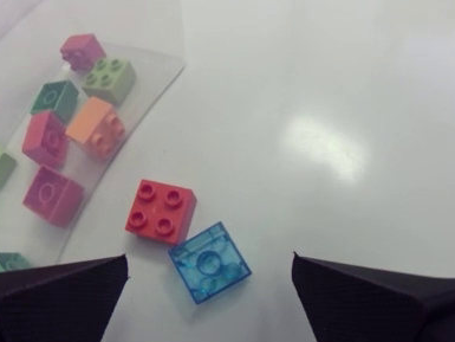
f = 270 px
The translucent blue brick at (210,264) is approximately 3.1 centimetres in width.
